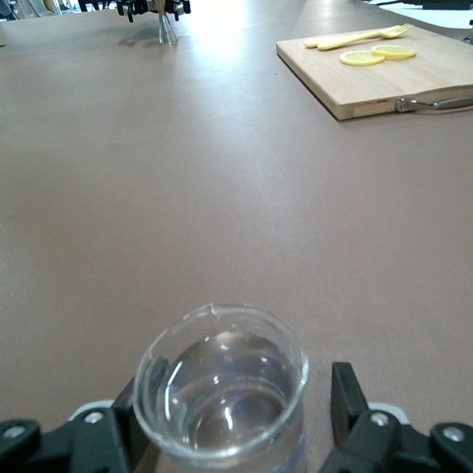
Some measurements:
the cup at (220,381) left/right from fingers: left: 1.1 centimetres
